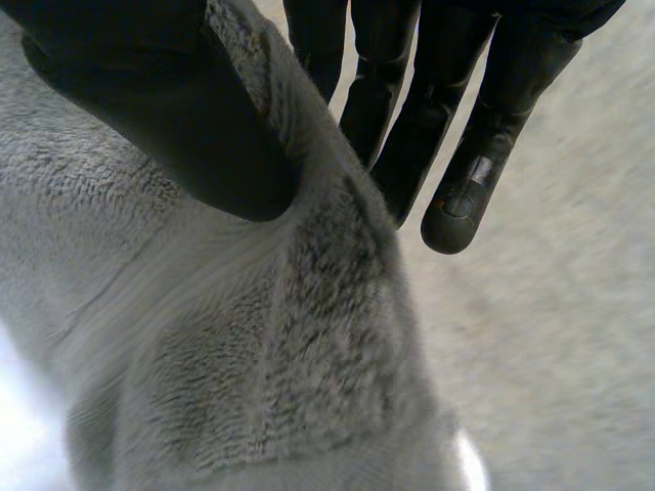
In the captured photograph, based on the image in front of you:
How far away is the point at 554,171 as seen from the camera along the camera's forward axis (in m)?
0.597

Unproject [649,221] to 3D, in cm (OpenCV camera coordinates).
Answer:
(44.5, -2.8, 54.6)

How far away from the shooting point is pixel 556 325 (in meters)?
0.620

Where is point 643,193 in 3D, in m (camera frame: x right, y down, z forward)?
(0.436, -0.066, 0.545)

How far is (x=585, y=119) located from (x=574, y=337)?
1.059 ft

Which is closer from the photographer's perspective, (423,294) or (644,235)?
(644,235)

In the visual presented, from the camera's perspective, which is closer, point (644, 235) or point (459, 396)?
point (644, 235)

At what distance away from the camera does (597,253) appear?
1.906 ft

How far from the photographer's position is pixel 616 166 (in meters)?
0.557

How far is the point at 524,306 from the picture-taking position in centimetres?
64.0

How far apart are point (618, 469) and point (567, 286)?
11.10 inches

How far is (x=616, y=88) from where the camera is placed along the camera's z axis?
547mm

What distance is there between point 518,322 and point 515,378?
0.096 m

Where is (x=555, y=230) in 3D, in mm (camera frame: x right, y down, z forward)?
(350, -17, 605)

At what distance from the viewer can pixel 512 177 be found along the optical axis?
2.060 ft

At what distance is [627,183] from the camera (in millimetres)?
553

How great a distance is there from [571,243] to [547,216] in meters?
0.053

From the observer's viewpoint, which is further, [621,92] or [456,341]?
[456,341]

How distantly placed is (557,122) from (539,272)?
0.744ft

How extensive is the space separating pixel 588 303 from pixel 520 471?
1.024ft

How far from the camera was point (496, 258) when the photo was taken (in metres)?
0.654
